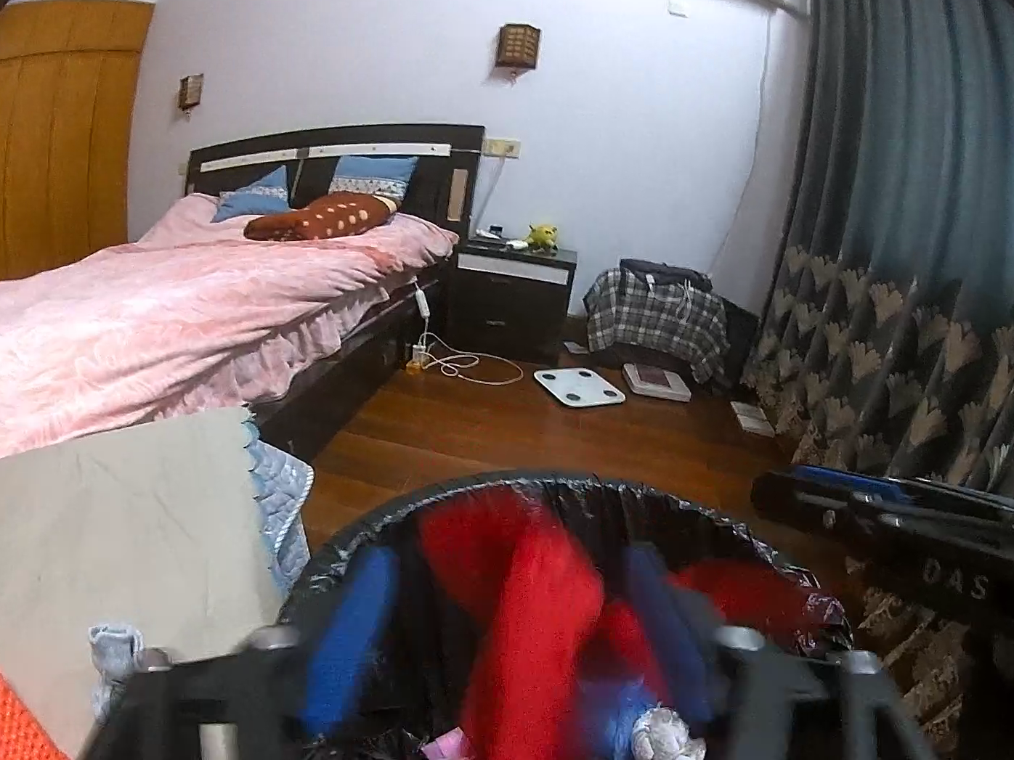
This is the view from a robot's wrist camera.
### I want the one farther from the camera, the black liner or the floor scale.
The floor scale, I'd say.

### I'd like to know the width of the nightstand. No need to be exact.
Probably around 51cm.

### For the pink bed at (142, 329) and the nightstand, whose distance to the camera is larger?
The farther one is the nightstand.

